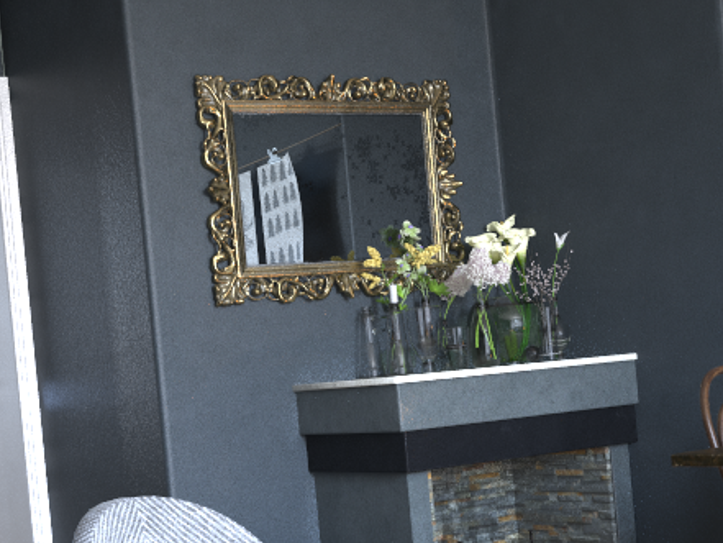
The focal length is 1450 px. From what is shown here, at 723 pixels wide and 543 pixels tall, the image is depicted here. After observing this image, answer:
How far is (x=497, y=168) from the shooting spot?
5.59 meters

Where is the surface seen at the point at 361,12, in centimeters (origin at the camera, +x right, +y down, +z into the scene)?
(-1, -92, 532)

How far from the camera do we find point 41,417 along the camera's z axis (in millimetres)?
5596

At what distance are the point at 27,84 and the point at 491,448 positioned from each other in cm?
228

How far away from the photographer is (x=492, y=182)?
5.57 metres

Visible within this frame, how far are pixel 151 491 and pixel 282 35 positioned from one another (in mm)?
1634

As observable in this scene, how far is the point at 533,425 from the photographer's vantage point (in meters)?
4.80

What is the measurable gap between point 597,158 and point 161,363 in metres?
1.67

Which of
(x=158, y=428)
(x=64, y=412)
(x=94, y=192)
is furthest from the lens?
(x=64, y=412)

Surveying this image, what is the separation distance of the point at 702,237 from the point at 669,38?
650mm

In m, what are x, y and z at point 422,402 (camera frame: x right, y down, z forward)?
(0.19, 0.41, 4.54)

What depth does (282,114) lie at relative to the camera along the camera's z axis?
5062 mm

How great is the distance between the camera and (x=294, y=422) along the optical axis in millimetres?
4976

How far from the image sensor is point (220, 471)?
15.7ft

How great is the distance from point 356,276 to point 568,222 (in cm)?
79

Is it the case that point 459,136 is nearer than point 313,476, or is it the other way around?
point 313,476

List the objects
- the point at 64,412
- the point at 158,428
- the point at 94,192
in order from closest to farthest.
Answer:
the point at 158,428, the point at 94,192, the point at 64,412

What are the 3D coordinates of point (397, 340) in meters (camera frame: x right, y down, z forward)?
(0.12, 0.24, 5.01)

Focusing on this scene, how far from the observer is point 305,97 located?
515 centimetres

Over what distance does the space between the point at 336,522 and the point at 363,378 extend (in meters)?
0.52

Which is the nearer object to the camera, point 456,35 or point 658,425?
point 658,425

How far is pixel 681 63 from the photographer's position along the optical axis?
4.84m
